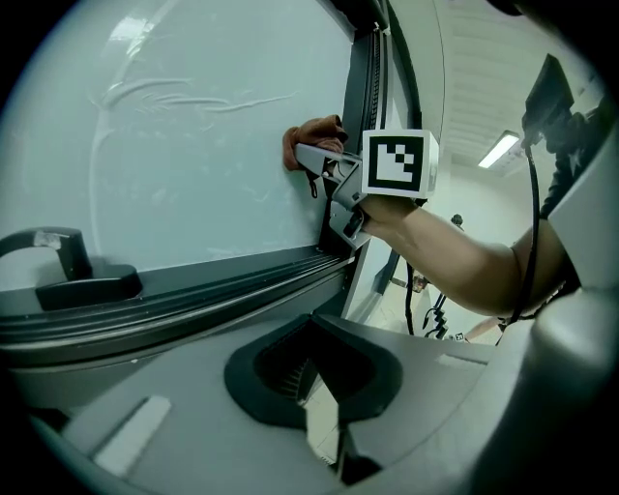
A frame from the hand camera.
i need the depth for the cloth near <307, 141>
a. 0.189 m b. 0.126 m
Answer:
a. 0.189 m
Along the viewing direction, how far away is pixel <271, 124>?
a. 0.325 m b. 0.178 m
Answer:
b. 0.178 m
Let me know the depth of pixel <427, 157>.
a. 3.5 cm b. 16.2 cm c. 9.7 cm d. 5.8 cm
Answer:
c. 9.7 cm
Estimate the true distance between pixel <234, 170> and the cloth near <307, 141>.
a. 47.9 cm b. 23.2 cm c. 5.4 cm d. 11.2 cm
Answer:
d. 11.2 cm
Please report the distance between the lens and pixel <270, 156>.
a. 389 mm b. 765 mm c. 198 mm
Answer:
c. 198 mm
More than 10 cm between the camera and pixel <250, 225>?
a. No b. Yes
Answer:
b. Yes
